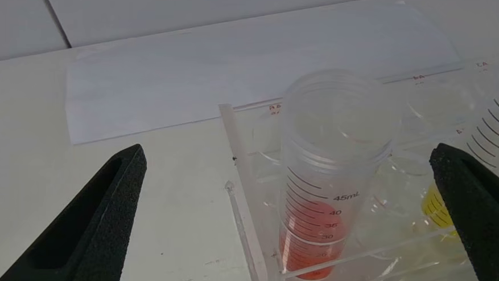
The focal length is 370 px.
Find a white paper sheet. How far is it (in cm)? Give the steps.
Pixel: (152, 82)
Edges: (66, 98), (434, 27)
Apparent size = √((434 - 66)² + (98 - 27)²) = 375 px
True size ≈ 31.0 cm
Distance = focal length · true size / apparent size = 370 · 31.0 / 375 = 30.6 cm
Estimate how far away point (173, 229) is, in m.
0.213
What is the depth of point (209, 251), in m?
0.206
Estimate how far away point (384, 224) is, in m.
0.211
